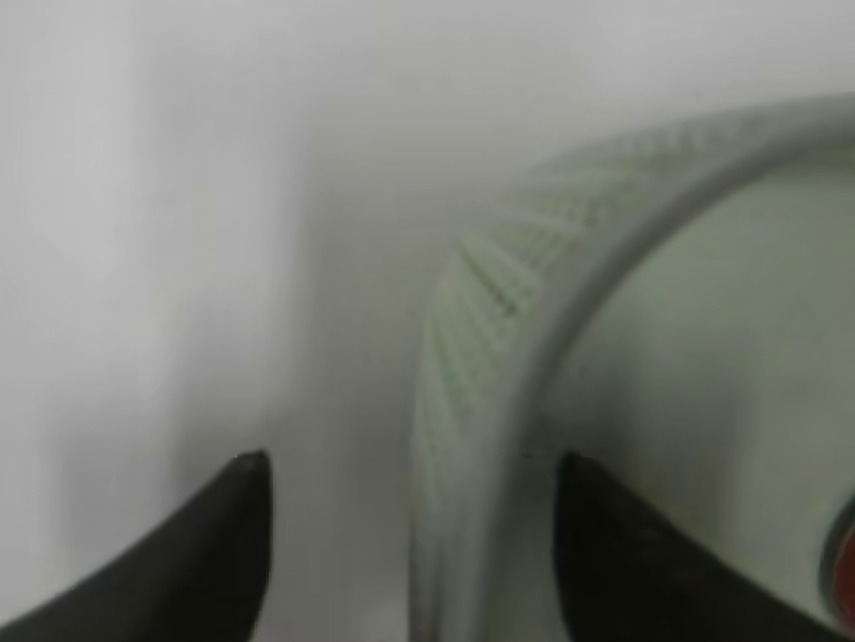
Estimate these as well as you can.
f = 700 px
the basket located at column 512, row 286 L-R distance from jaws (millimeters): right by 19
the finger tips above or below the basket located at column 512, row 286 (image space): below
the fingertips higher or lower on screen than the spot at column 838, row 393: lower
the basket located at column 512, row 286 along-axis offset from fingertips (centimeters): 2.9
